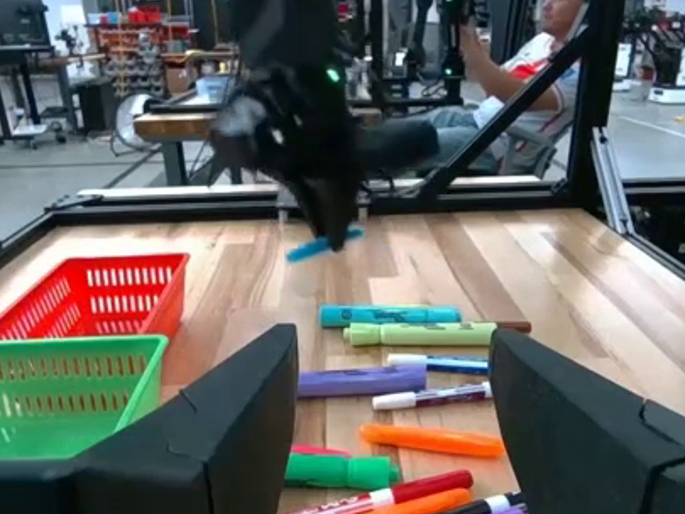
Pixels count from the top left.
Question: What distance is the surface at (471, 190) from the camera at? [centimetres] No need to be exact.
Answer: 80 cm

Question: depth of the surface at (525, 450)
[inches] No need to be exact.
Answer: 4 in

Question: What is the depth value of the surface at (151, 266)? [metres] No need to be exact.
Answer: 0.50 m

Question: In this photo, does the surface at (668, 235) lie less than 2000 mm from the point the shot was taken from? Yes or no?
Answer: yes

